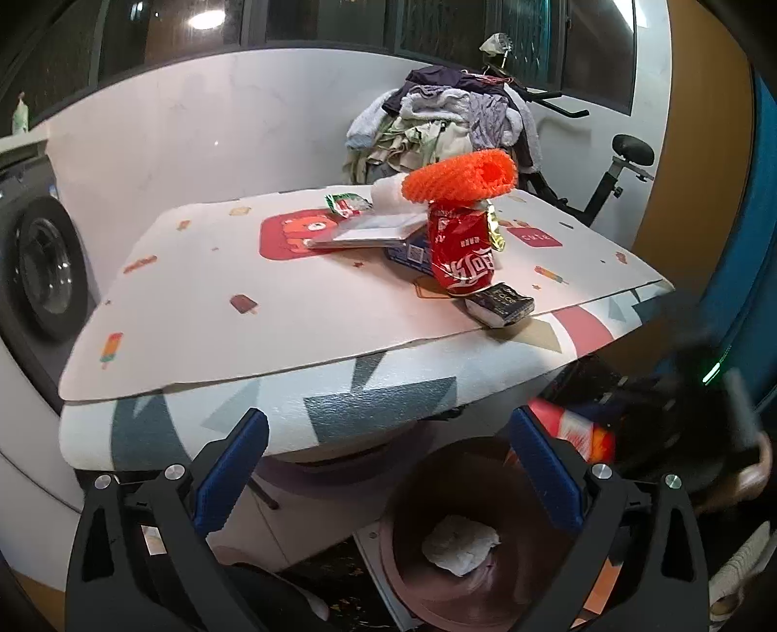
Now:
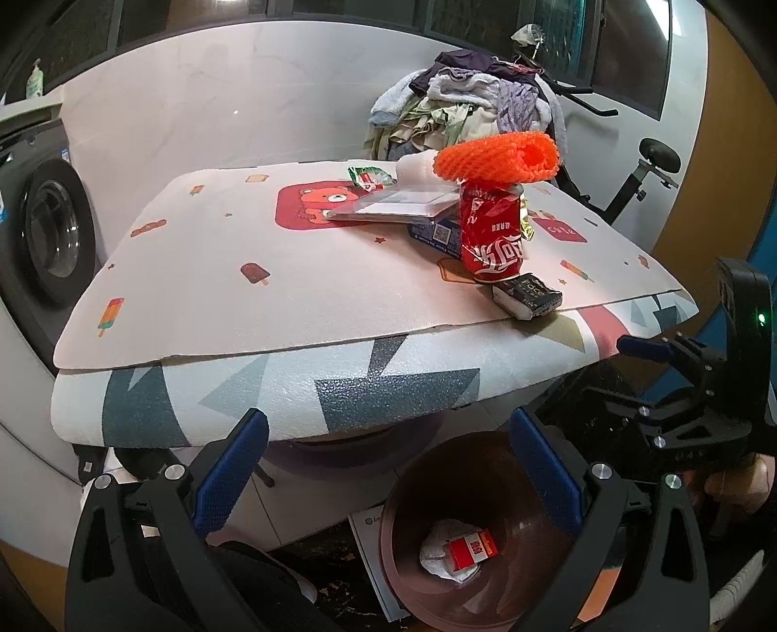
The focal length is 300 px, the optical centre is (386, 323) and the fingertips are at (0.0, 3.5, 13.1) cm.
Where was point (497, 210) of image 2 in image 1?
[464, 227]
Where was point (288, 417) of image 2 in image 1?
[282, 433]
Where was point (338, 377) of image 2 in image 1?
[324, 394]
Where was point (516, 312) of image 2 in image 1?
[489, 321]
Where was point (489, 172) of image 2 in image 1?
[451, 193]
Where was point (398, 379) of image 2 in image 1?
[379, 392]
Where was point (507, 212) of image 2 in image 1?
[474, 227]
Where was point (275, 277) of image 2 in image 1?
[262, 307]
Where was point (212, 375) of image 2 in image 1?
[210, 399]
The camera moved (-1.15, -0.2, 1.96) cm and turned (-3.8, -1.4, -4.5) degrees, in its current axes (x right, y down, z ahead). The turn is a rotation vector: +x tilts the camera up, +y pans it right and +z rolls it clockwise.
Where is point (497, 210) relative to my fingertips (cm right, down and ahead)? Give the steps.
Same point in image 1: (464, 227)
Lens distortion: too large to triangulate
Estimated depth ≈ 23.4 cm
Right of the camera ≈ 9.6 cm
Down from the camera ≈ -9.7 cm
From the fingertips = (right, down, depth) - fingertips = (9.6, -9.7, 23.4) - (0.0, 3.5, 13.1) = (9.6, -13.2, 10.3) cm
Between the fingers? no
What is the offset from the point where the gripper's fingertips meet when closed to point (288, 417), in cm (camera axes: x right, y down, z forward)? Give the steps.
Same point in image 1: (282, 433)
Lens distortion: too large to triangulate
Estimated depth ≈ 17.6 cm
Right of the camera ≈ -6.2 cm
Down from the camera ≈ 6.0 cm
From the fingertips = (right, down, depth) - fingertips = (-6.2, 6.0, 17.6) - (0.0, 3.5, 13.1) = (-6.2, 2.5, 4.5) cm
Between the fingers? no
